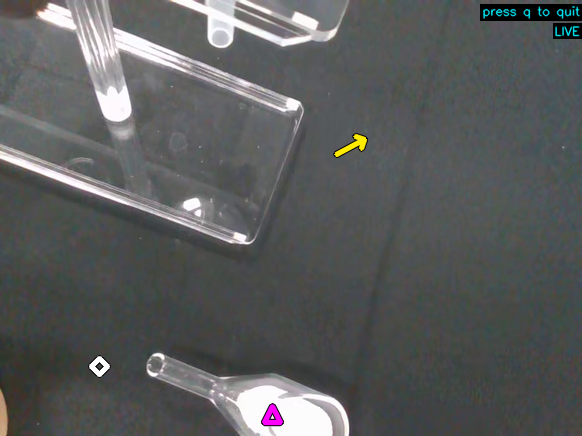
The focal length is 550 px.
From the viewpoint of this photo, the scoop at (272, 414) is 0.281 meters away.
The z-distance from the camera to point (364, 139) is 0.346 meters.
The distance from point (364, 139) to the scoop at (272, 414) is 0.171 meters.
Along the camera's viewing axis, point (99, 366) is 0.282 meters out.
